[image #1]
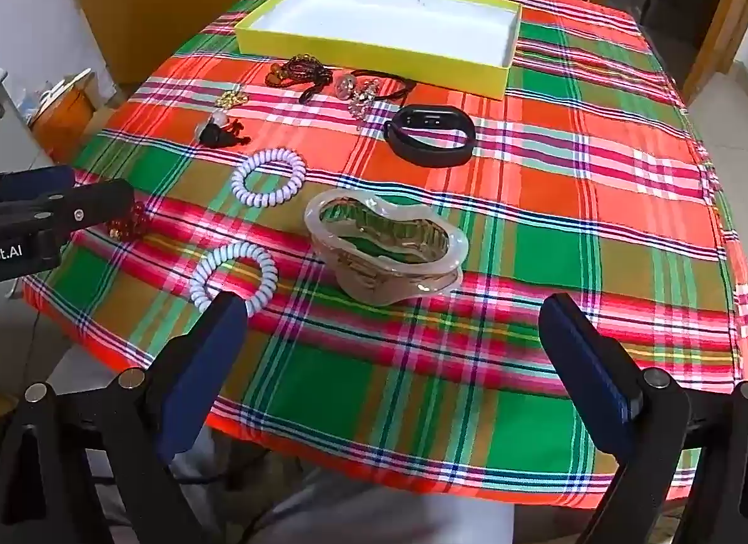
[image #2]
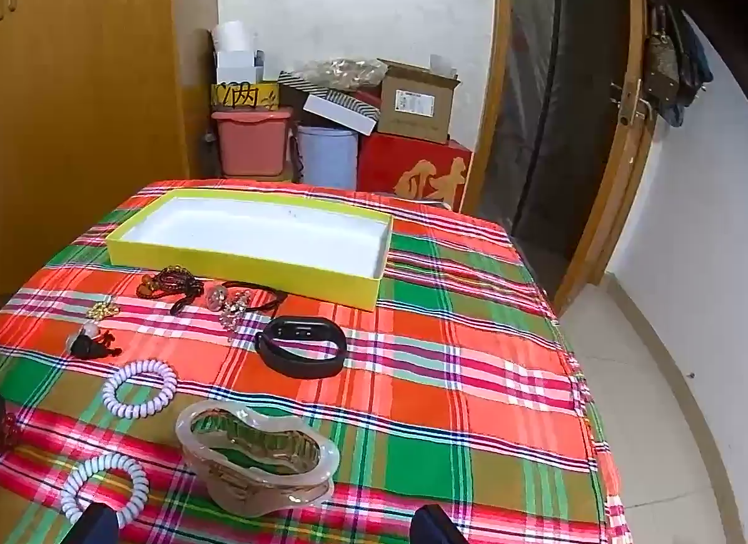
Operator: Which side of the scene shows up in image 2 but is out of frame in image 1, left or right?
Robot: right
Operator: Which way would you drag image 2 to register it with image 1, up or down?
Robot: up
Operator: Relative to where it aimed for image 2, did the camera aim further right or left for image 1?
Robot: left
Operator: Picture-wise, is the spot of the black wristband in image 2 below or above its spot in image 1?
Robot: below
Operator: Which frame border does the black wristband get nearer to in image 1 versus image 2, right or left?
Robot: right
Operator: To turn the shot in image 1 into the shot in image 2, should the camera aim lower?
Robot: no
